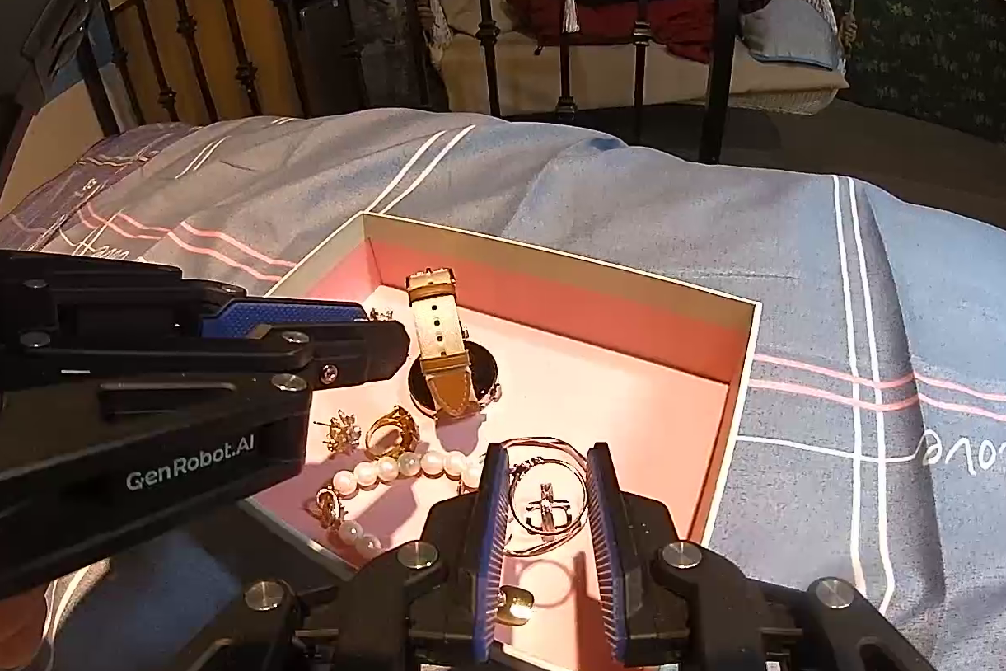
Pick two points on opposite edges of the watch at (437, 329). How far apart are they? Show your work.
Actual span ≈ 5.8 cm
Edge pixels: (425, 270), (457, 419)
Span in the image = √((457 - 425)² + (419 - 270)²) = 152 px
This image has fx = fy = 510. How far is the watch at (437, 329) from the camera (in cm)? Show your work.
Depth = focal length × actual span / span in the image = 510 × 5.8 / 152 = 19.5 cm
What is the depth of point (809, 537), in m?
0.161
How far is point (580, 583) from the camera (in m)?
0.161
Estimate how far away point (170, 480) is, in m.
0.058
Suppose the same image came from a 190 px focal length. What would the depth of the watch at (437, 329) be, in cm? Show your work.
Depth = focal length × actual span / span in the image = 190 × 5.8 / 152 = 7.2 cm
